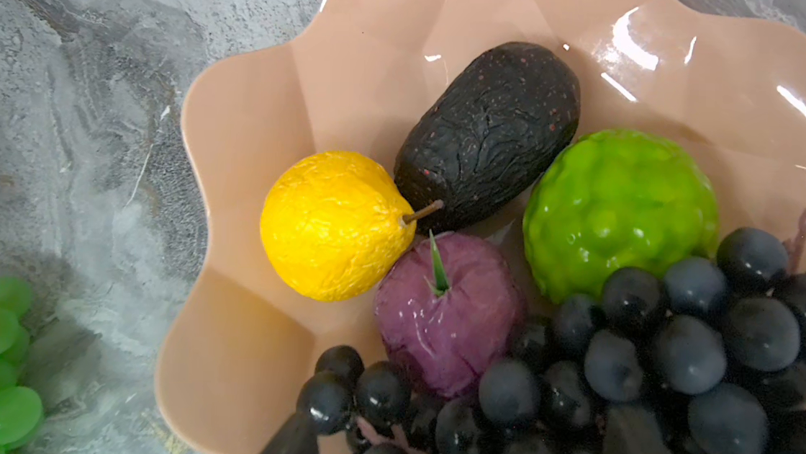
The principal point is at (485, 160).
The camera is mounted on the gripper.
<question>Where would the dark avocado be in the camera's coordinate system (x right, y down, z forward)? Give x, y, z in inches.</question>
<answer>(0.5, -0.3, 7.3)</answer>
